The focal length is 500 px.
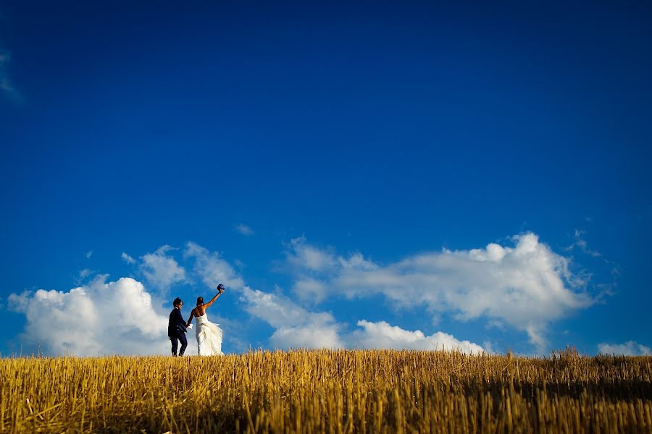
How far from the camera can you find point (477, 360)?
1529 cm

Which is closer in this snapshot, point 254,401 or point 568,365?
point 254,401

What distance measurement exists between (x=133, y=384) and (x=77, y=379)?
1067 mm

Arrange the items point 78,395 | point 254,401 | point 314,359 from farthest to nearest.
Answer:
point 314,359 > point 78,395 > point 254,401

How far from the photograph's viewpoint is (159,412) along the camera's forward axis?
7.41 m

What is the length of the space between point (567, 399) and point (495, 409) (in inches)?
34.2

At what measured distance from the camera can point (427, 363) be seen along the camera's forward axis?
590 inches

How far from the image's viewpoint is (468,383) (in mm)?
8508

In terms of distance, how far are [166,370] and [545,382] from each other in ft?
26.3

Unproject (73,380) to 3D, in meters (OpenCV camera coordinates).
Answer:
(-5.23, 3.40, 10.27)

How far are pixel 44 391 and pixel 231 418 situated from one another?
4334 mm

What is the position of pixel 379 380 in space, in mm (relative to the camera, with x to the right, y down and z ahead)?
(899, 2733, 8258)

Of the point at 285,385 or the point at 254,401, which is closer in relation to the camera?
the point at 254,401

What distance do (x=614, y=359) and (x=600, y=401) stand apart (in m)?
11.5

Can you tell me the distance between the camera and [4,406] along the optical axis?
24.3ft

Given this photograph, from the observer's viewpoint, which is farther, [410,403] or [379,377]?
[379,377]

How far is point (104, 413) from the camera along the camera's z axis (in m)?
7.44

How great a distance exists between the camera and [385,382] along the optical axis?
8.59 m

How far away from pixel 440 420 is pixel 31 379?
8.33 metres

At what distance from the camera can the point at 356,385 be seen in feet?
26.7

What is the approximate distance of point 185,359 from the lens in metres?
13.6

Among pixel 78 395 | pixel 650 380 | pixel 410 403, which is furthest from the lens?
pixel 650 380

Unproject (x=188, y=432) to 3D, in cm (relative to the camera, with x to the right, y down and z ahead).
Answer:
(-161, 252, 580)
